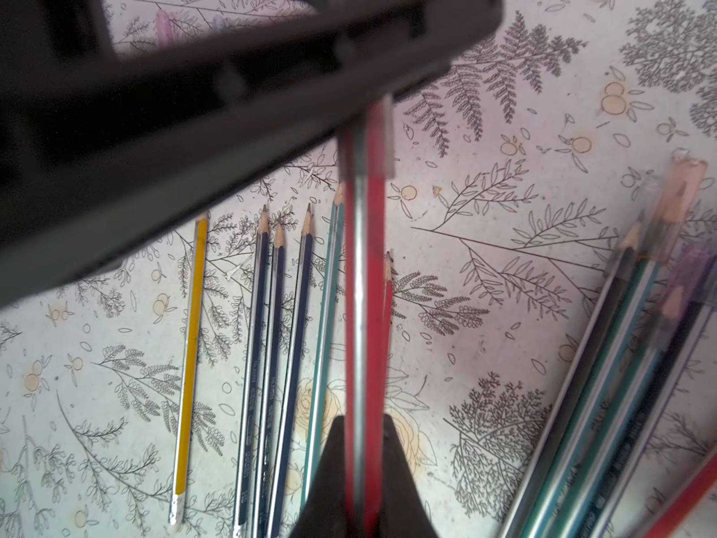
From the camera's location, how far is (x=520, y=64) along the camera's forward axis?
0.534ft

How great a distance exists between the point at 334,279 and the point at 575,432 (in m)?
0.13

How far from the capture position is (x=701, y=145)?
0.14m

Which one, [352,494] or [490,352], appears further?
[490,352]

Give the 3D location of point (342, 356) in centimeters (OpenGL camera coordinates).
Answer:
(-0.9, -4.5, -16.7)

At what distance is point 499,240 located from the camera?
0.509ft

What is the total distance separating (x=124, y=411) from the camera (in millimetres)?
196

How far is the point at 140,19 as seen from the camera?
0.23 m

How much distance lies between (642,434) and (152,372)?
10.26 inches

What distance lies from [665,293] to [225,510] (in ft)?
0.81

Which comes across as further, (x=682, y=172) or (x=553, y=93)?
(x=553, y=93)

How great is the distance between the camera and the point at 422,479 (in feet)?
0.50

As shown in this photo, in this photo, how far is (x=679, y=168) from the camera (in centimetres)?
13.5

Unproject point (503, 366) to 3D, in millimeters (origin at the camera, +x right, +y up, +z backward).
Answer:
(71, -45, -149)

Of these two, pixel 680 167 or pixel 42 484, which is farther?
pixel 42 484

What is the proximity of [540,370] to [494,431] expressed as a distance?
0.04 meters

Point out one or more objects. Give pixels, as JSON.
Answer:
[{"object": "clear protective cover", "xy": [366, 140]}, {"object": "red pencil", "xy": [366, 298]}]

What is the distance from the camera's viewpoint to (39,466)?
207 millimetres
